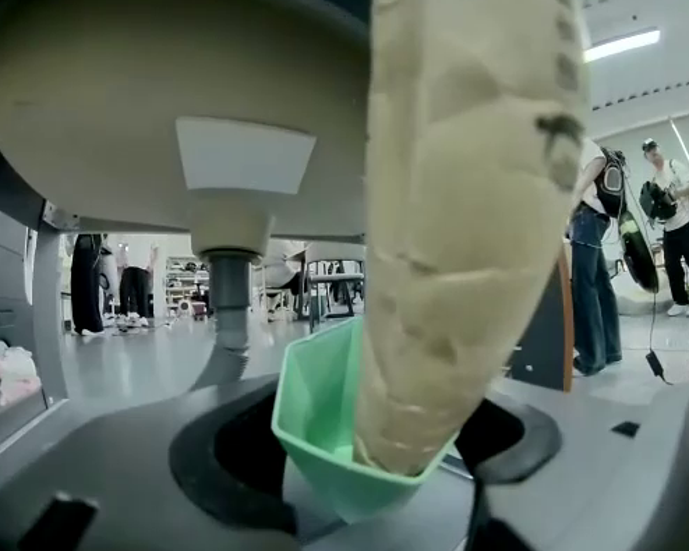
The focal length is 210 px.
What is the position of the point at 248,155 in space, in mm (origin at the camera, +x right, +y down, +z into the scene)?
(-64, -78, 124)

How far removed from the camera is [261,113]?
102mm

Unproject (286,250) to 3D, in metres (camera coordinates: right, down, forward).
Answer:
(-0.671, -0.287, 2.416)

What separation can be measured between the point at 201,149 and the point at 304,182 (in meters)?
0.079

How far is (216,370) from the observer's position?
0.540ft

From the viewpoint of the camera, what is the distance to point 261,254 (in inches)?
8.08

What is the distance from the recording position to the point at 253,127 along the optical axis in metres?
0.106

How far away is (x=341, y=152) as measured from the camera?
14.5 centimetres

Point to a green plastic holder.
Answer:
(318, 424)

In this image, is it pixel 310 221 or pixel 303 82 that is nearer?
pixel 303 82

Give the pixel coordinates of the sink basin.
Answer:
(109, 96)

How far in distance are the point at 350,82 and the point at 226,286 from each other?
18.0 centimetres

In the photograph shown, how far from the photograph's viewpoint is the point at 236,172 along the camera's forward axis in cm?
13.3

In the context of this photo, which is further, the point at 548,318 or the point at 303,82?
the point at 548,318

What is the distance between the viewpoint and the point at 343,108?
0.110 m

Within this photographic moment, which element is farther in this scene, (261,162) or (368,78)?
(261,162)

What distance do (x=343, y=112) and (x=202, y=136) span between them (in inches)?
3.41

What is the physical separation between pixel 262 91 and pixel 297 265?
2.443 m

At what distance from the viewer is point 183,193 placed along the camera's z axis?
0.140m
